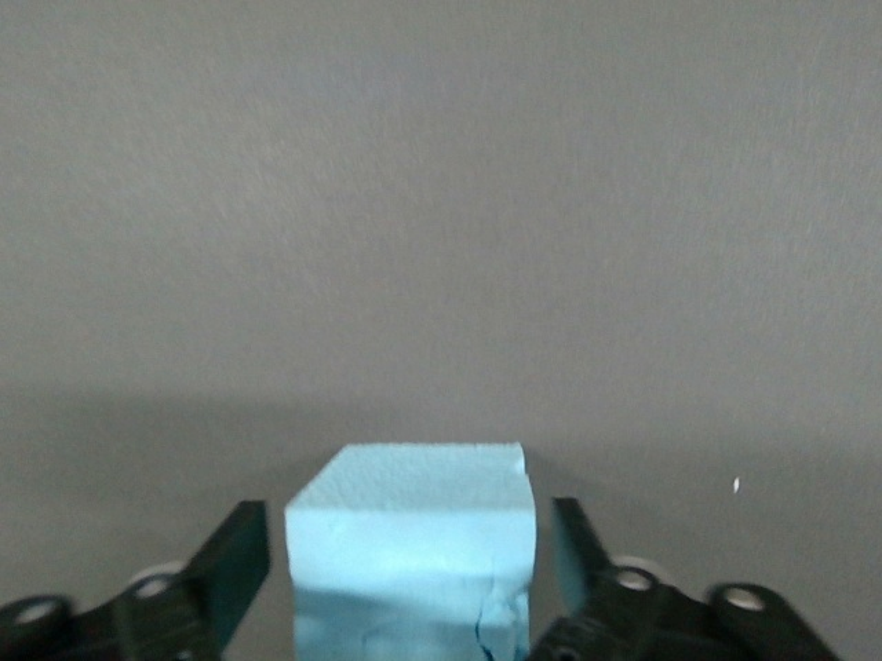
Distance of the blue block at (x=411, y=537) from the gripper fingertips (m)? Reply in plain English. Answer: The gap between the jaw tips and the blue block at (x=411, y=537) is about 0.038 m.
